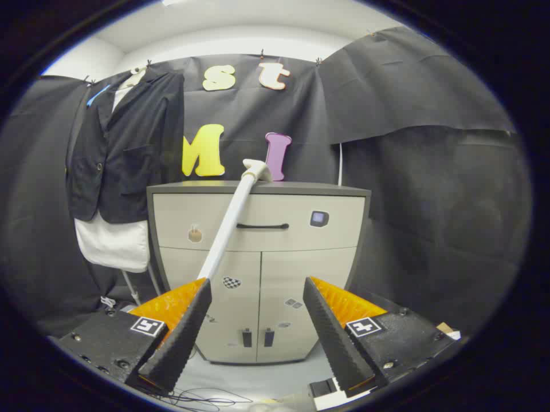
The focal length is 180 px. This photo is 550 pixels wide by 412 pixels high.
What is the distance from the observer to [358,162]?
2.686ft

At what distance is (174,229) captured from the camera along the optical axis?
1.204 ft

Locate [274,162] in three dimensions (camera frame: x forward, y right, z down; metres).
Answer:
(0.993, 0.001, -0.277)

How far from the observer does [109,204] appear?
0.377 metres

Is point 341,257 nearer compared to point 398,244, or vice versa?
point 341,257

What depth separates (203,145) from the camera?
87.6cm

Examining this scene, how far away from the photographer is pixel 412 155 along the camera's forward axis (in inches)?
20.27

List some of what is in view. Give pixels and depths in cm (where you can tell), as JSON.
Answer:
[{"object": "dark handle", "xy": [262, 226], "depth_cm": 38.1}, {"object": "pale cabinet", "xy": [259, 274], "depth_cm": 41.2}, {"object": "black cloth wall", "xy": [433, 189]}]

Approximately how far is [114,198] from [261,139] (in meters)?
0.793

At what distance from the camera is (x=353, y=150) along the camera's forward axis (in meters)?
0.831

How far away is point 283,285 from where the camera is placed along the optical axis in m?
0.427

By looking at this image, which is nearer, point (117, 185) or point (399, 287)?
point (117, 185)

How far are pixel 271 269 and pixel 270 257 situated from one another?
3.8 centimetres

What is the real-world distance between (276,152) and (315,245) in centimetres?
72.0

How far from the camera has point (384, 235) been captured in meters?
0.702

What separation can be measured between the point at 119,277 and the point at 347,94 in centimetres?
193.2

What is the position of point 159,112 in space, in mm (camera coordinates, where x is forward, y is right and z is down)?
(427, -361, -350)

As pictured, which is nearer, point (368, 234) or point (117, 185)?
point (117, 185)
